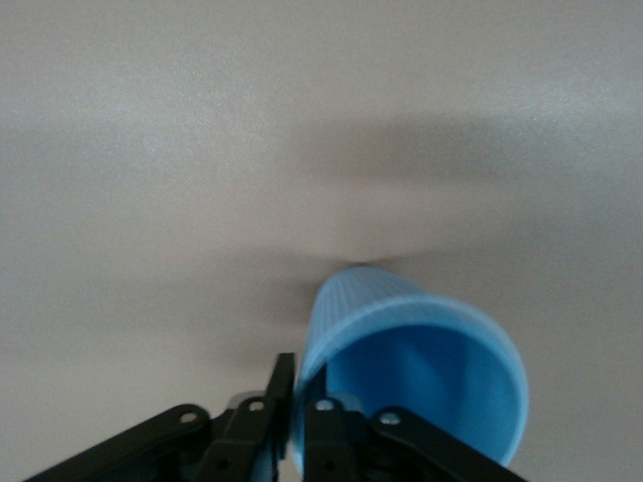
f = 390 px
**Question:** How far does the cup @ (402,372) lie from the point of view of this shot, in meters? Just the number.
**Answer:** 0.207

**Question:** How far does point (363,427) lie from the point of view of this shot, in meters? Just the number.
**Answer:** 0.114

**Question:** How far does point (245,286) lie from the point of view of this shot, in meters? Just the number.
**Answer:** 0.228

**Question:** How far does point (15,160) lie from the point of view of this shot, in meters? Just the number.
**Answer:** 0.208

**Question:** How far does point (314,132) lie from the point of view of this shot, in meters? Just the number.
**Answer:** 0.204

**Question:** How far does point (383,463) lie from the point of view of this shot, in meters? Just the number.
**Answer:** 0.107

